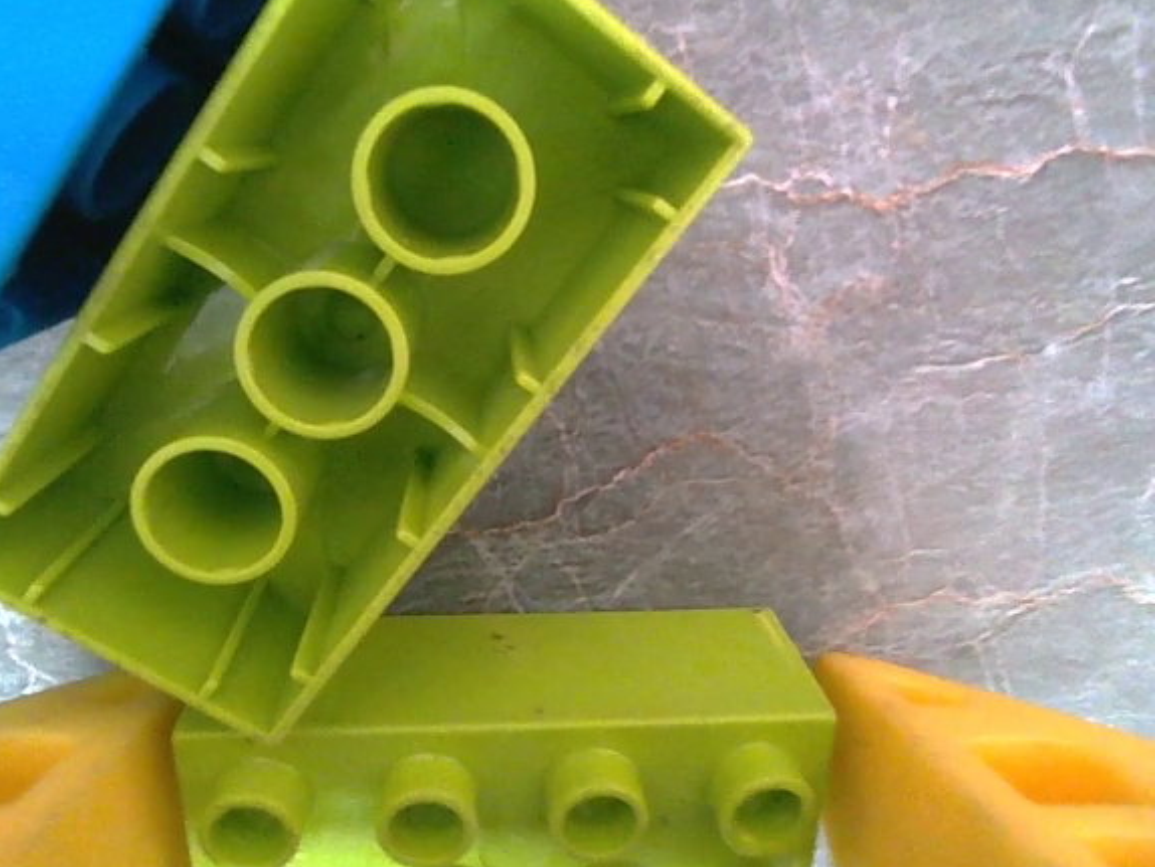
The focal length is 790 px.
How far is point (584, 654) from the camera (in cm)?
8.3
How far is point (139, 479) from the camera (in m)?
0.061
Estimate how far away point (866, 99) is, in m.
0.076
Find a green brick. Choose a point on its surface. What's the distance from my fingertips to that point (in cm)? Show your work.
Where the fingertips would meet: pixel (522, 691), depth ~ 9.3 cm
Green brick: pixel (437, 169), depth ~ 7.3 cm
Ahead = object depth - fingertip depth = 7.3 - 9.3 = -2.0 cm
Right of the fingertips ~ -0.8 cm
Down from the fingertips ~ -5.6 cm
Total distance = sqrt(ahead**2 + right**2 + down**2) = sqrt((-2.0)**2 + (-0.8)**2 + (-5.6)**2) = 6.0 cm
